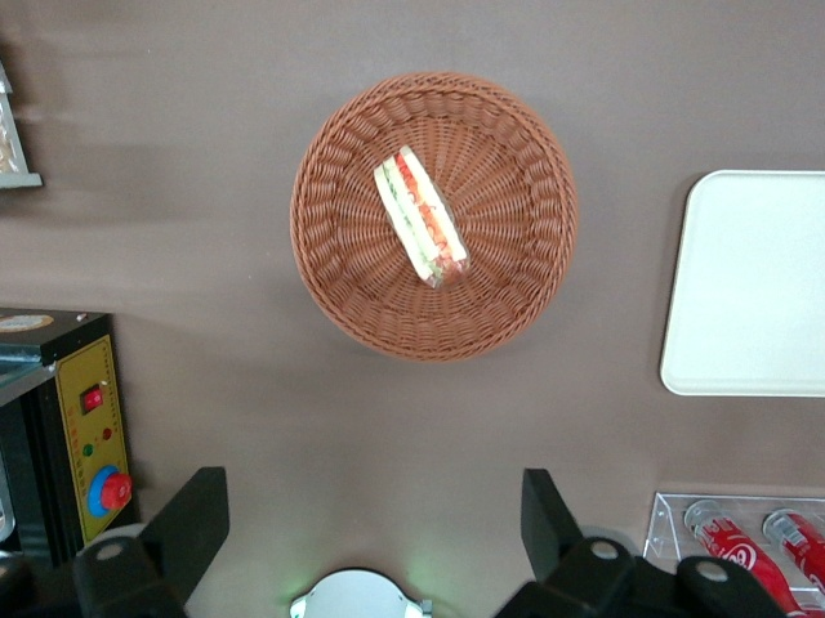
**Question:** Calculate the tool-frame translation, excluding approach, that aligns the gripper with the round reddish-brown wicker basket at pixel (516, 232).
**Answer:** 0.125 meters to the right, 0.078 meters up.

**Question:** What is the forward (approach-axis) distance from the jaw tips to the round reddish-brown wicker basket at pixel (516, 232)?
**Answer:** 0.404 meters.

